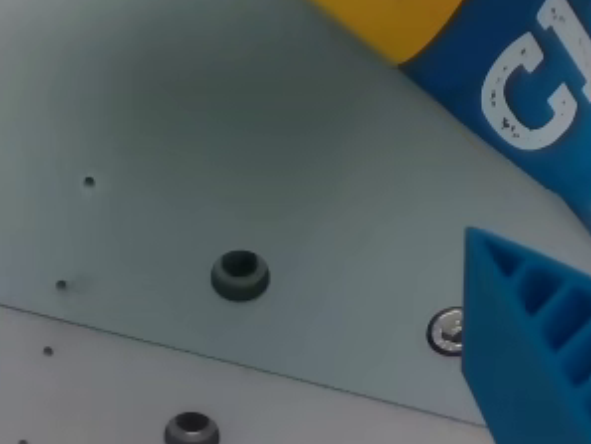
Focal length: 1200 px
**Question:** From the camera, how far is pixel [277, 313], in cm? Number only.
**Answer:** 37.6

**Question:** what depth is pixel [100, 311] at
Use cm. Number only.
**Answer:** 37.2

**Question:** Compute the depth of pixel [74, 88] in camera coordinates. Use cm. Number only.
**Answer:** 33.9

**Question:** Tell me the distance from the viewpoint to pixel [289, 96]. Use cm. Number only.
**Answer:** 34.4

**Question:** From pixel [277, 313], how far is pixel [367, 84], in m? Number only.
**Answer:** 0.079

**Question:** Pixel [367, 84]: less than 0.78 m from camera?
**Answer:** yes

